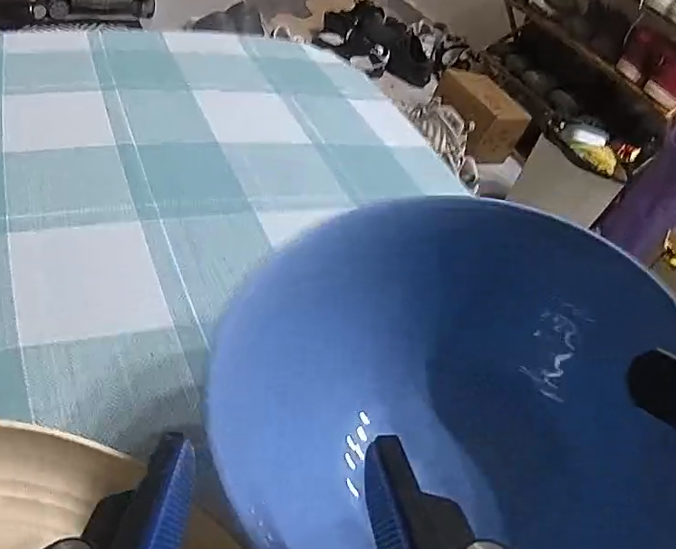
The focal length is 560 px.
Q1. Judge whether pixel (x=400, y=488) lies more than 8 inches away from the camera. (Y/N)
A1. N

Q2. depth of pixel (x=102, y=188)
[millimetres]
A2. It's about 346 millimetres away.

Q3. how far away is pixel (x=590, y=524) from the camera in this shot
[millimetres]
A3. I'd estimate 176 millimetres.

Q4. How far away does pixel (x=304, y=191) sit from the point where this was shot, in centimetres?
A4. Maybe 42.2 centimetres.

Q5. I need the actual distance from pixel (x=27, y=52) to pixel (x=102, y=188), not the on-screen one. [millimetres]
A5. Approximately 245 millimetres.

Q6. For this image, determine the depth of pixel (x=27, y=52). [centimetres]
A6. Somewhere near 45.4 centimetres.

